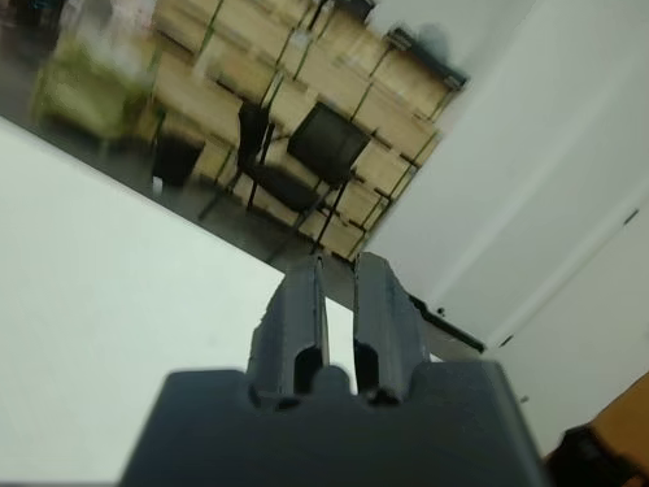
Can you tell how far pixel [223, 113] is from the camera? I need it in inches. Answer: 105 in
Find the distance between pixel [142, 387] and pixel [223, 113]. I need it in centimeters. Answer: 262 cm
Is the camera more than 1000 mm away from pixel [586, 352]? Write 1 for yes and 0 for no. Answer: 1
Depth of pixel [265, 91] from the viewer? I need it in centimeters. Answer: 276 cm
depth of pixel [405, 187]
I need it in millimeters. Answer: 2698 mm
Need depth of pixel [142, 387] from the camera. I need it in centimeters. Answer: 29 cm
